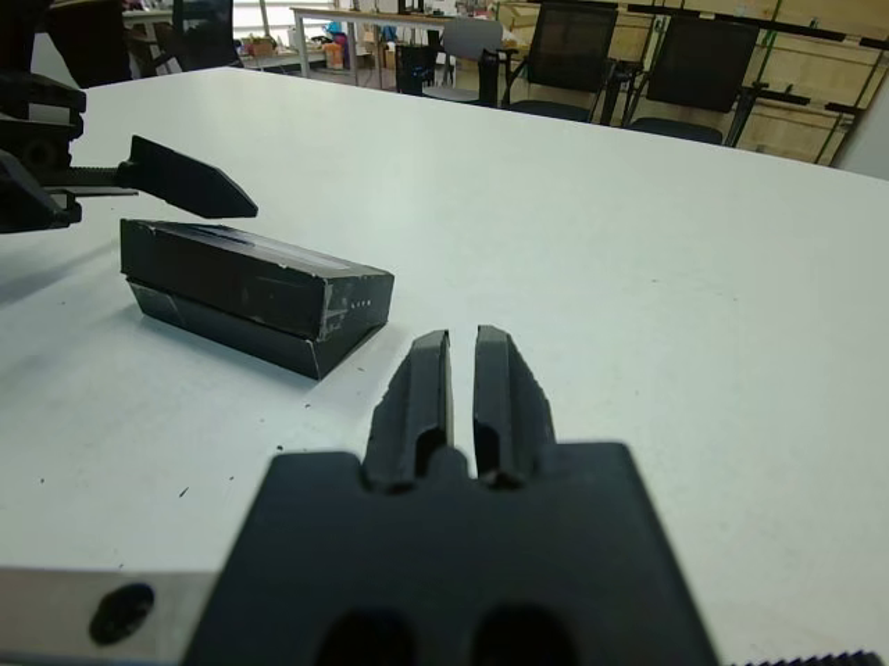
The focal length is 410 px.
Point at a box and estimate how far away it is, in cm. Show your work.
Location: (221, 328)
Opposite edges: (121, 261), (376, 332)
Size in the image = √((376 - 121)² + (332 - 261)²) = 265 px
Real size ≈ 11.6 cm
Distance = focal length · real size / size in the image = 410 · 11.6 / 265 = 17.9 cm
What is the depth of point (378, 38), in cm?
302.3
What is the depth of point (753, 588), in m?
0.122
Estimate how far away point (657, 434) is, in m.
0.163
